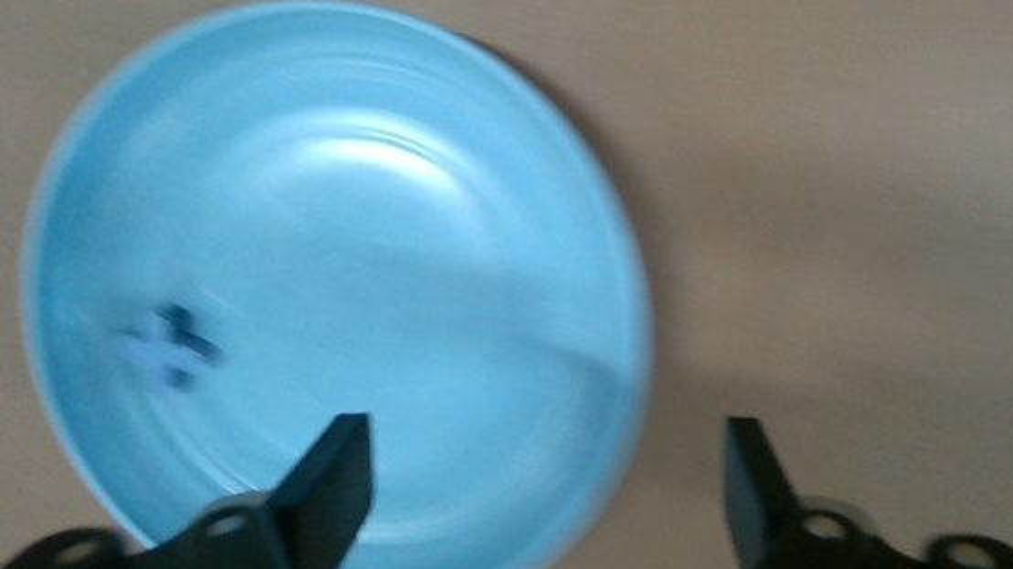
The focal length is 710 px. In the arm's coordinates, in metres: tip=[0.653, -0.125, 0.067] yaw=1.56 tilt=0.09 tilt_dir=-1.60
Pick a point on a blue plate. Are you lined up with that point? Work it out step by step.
Blue plate: pixel (458, 209)
Where the gripper would land: (575, 381)
Gap right in the picture ~ -0.037 m
Gap up in the picture ~ 0.055 m
Picture right, in the arm's axes = (cos(yaw), sin(yaw)) = (cos(1.56), sin(1.56)) = (0.011, 1.000)
Picture up, in the arm's axes = (-sin(yaw), cos(yaw)) = (-1.000, 0.011)
Move = gap right * picture right + gap up * picture up = -0.037 * (0.011, 1.000) + 0.055 * (-1.000, 0.011) = (-0.055, -0.036) m
New position = tip + move = (0.653, -0.125) + (-0.055, -0.036) = (0.598, -0.161) m
Length of the move = sqrt((-0.055)**2 + (-0.036)**2) = 0.066 m
Lined up (within 0.02 m)? 0.066 >= 0.02, so no
